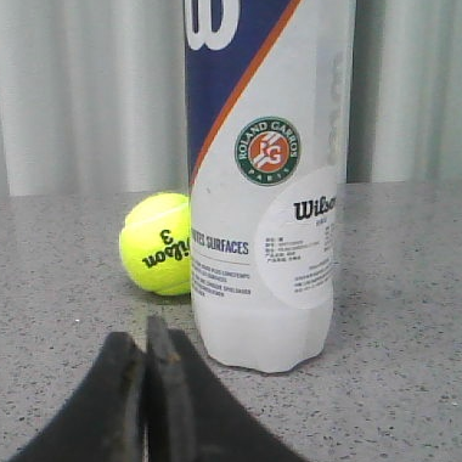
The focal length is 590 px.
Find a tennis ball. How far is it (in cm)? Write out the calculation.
Location: (155, 243)
Edge pixels: (155, 195), (155, 292)
Size in the image = 292 - 195 = 97 px
Real size ≈ 6.4 cm
Depth = focal length * real size / size in the image = 590 * 6.4 / 97 = 38.9 cm
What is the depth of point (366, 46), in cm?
62.8
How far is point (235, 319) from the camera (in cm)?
29.4
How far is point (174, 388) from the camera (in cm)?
9.4
